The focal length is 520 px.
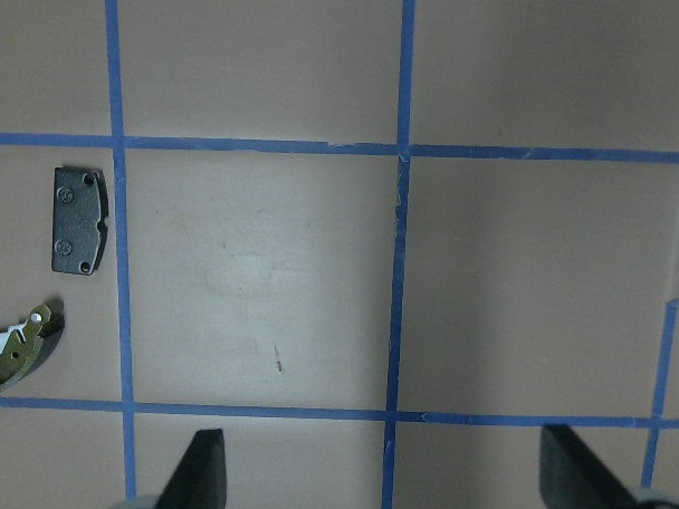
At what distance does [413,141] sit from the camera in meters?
0.429

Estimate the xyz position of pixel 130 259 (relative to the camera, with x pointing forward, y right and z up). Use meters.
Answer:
(0.449, -0.182, -0.004)

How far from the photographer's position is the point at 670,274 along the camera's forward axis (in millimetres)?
447

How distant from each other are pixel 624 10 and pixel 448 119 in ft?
0.529

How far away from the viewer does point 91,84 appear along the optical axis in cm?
42.4

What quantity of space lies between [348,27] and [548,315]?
29.7 centimetres

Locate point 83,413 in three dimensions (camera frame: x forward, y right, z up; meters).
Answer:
(0.475, -0.235, -0.146)

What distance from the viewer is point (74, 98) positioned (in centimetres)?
42.6

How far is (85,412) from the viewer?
0.475 metres

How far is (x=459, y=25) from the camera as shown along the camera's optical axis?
0.412 metres

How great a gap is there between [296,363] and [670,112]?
0.379 meters

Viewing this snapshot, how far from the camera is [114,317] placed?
0.458 metres

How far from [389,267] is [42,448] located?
363 millimetres

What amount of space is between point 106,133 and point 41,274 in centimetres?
13.7

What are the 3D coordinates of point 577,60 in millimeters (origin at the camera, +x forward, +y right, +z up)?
(416, 192, 156)

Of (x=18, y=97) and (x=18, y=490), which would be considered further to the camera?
(x=18, y=490)

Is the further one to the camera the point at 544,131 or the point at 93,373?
the point at 93,373

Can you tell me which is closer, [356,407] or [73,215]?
[73,215]

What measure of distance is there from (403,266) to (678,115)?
0.256 m

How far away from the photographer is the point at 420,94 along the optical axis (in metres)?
0.422

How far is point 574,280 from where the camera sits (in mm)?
448
